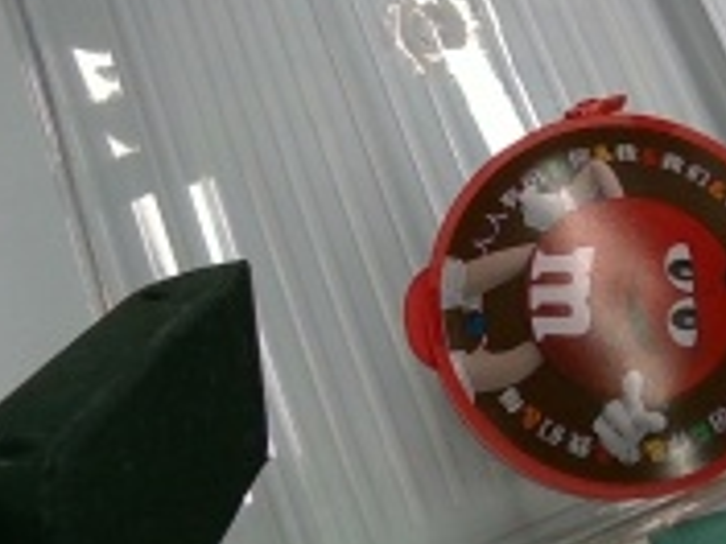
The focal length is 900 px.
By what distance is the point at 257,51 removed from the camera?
0.791 ft

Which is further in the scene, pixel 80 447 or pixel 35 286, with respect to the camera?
pixel 35 286

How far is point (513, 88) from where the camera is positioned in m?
0.23

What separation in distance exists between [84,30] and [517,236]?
0.500ft

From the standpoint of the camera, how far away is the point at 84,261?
0.771 ft

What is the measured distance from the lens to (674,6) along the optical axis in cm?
23.0

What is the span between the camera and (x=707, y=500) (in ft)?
0.67

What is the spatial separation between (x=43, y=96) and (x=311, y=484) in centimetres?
11.9

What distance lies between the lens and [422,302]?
0.15 meters

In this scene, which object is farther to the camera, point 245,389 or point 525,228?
point 525,228

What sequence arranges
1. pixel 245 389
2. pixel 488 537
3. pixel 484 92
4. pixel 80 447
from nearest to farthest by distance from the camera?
1. pixel 80 447
2. pixel 245 389
3. pixel 488 537
4. pixel 484 92

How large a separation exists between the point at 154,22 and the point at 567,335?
15.6cm

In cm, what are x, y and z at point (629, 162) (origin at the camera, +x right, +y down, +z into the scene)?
(4.4, -1.8, 14.4)

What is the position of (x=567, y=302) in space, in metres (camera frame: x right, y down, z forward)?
(0.032, 0.005, 0.139)

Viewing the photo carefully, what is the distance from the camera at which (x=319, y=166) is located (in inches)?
9.14

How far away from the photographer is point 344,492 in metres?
0.21

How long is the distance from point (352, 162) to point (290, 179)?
0.02m

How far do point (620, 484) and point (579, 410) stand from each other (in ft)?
0.04

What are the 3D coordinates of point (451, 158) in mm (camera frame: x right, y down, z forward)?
(23, -29, 228)

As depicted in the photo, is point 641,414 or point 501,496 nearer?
point 641,414

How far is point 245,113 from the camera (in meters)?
0.24

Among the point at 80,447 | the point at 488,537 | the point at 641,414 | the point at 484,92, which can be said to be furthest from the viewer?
the point at 484,92

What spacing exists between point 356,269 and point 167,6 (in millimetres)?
87
